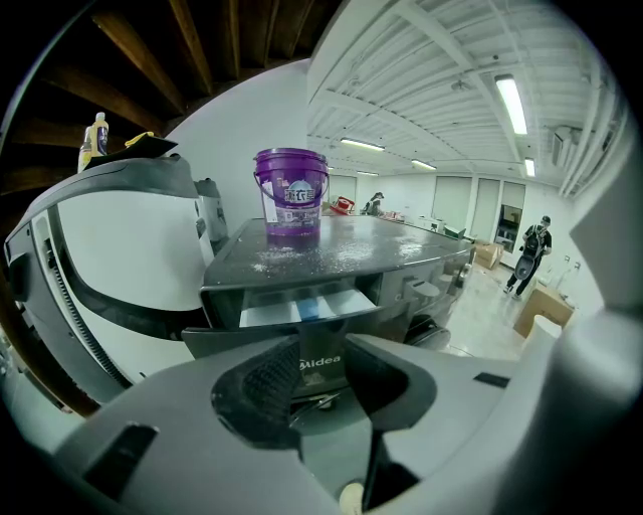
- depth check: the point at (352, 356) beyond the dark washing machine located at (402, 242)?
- no
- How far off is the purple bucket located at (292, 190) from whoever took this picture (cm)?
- 29 cm
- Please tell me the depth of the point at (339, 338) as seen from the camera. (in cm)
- 12 cm
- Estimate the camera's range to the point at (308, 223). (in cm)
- 34 cm
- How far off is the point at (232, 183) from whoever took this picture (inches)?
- 49 in
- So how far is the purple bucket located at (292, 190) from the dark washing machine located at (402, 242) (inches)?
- 10 in
